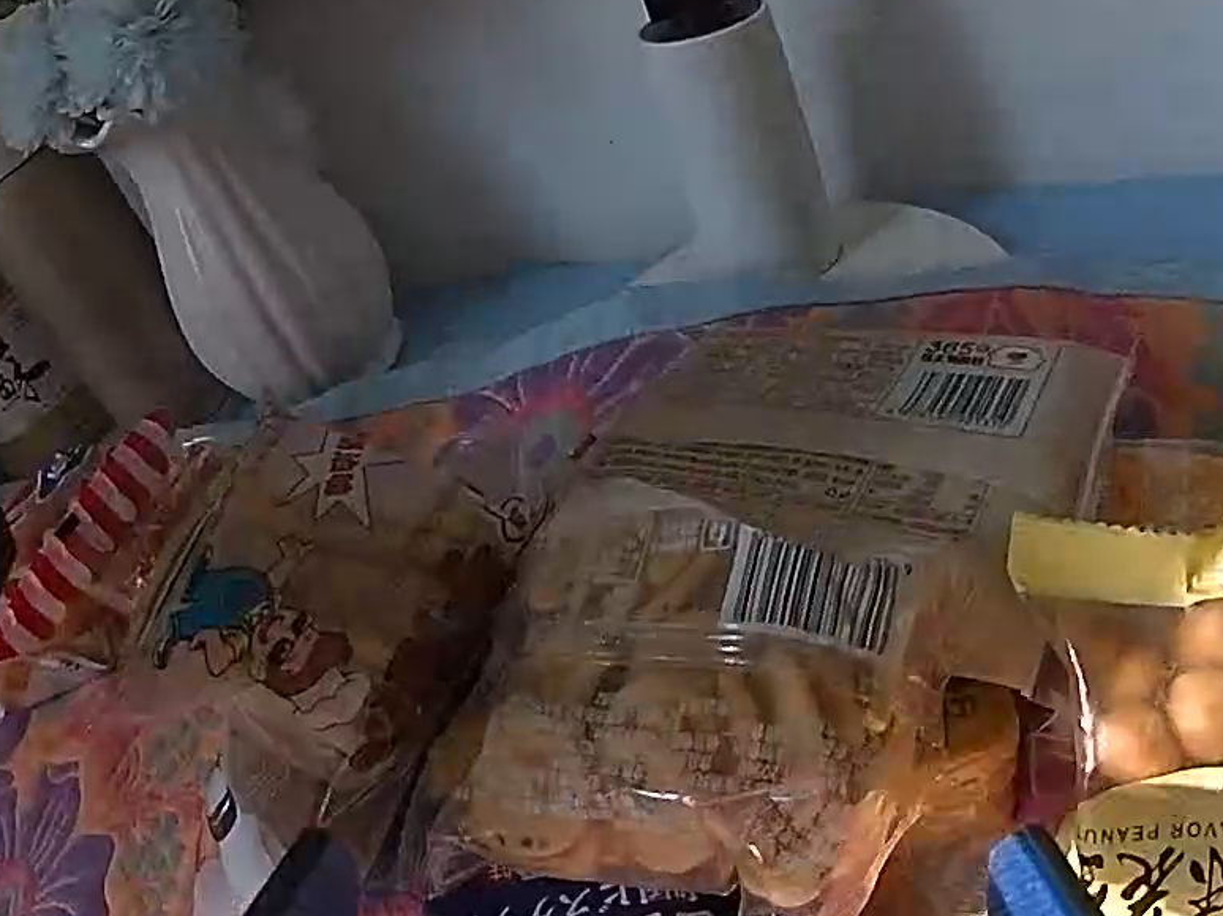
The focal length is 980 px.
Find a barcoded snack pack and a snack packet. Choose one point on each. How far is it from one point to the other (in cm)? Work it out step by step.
Barcoded snack pack: at (708, 698), depth ~ 14.8 cm
Snack packet: at (1200, 641), depth ~ 15.0 cm
Gap in the image plane ~ 8.6 cm
Depth gap = 15.0 - 14.8 = 0.2 cm
Total distance = sqrt(gap in the image plane**2 + depth gap**2) = sqrt(8.6**2 + 0.2**2) = 8.6 cm
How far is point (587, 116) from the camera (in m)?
0.380
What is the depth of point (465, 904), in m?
0.188
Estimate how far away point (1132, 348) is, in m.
0.262
